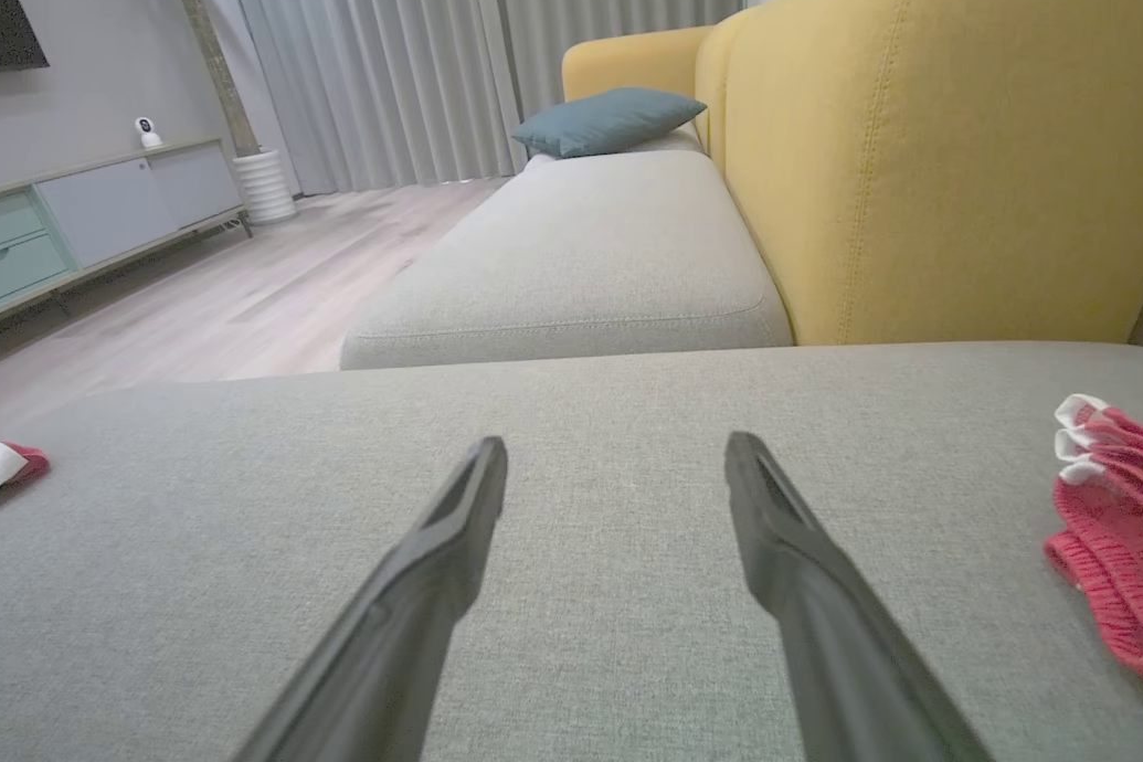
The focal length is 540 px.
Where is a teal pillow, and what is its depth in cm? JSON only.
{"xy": [604, 123], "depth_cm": 157.6}
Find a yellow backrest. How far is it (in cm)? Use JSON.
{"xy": [973, 106], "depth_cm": 42.1}
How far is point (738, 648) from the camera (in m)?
0.213
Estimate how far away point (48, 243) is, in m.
1.886
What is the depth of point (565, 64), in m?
2.618
